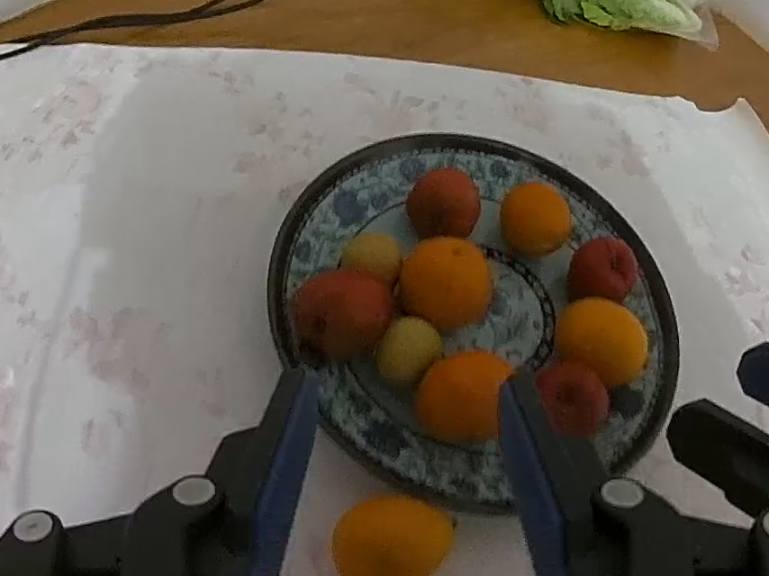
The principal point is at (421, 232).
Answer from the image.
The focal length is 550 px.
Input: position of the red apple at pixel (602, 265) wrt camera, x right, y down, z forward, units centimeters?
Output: (8.5, 0.8, 22.1)
